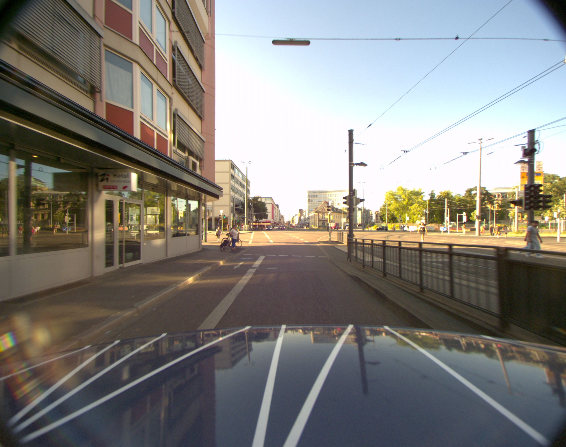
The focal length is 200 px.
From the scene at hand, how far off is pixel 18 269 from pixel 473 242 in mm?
33005

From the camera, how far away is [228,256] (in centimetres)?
1107

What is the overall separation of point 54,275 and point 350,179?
11051 millimetres

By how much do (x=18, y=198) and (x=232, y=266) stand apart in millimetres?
12795

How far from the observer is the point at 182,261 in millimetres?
8807

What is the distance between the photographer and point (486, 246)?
1725 centimetres

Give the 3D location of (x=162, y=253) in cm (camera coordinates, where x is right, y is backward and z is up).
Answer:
(-517, -847, -118)

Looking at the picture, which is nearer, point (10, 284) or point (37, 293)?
point (10, 284)

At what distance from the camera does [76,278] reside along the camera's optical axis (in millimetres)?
4976

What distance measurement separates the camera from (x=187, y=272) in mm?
6771

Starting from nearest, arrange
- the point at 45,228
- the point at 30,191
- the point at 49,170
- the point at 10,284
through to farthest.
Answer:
1. the point at 10,284
2. the point at 45,228
3. the point at 49,170
4. the point at 30,191

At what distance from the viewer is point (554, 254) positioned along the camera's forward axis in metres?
13.0

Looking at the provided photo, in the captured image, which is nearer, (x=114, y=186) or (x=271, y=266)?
(x=114, y=186)

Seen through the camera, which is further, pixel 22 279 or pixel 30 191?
pixel 30 191

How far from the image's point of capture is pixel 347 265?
321 inches

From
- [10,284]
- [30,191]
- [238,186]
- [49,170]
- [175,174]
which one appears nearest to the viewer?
[10,284]

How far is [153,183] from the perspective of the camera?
6684 mm

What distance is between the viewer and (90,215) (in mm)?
5276

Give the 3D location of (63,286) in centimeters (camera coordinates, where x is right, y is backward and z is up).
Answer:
(-522, -471, -144)

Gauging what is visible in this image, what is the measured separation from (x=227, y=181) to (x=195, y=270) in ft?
168

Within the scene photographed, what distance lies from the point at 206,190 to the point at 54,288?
648 cm

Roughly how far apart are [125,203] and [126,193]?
1.56m

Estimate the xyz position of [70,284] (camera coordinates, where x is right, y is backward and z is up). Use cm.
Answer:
(-523, -487, -143)
